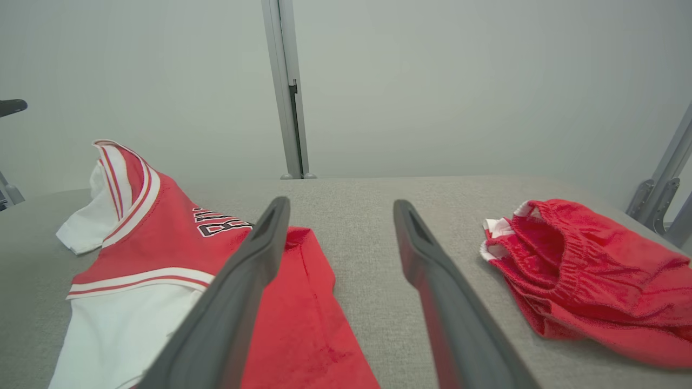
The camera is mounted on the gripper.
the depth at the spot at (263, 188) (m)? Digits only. 0.44
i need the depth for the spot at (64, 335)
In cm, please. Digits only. 21
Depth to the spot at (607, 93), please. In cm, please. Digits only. 60
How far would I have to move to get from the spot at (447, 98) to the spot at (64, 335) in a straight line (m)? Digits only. 0.75
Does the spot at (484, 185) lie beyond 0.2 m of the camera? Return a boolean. True
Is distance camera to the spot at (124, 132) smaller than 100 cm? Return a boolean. True
